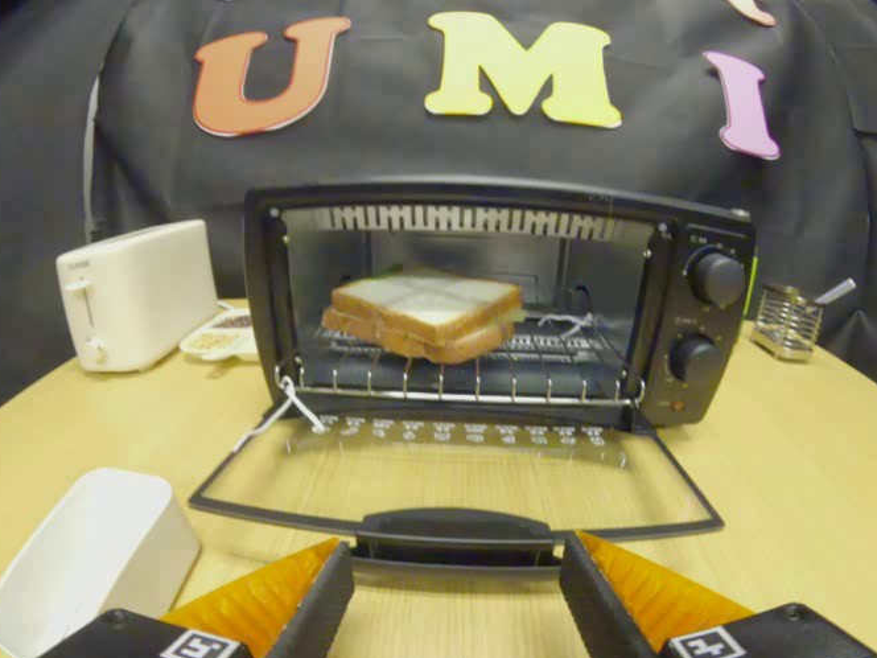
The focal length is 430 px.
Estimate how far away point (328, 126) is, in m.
0.569
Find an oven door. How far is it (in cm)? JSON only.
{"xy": [456, 476], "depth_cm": 25.4}
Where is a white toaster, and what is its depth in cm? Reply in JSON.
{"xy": [135, 293], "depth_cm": 34.7}
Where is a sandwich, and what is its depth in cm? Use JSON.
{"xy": [423, 313], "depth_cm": 25.6}
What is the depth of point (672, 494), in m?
0.231
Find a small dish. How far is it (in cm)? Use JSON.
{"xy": [221, 336], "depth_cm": 44.7}
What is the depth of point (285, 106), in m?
0.544
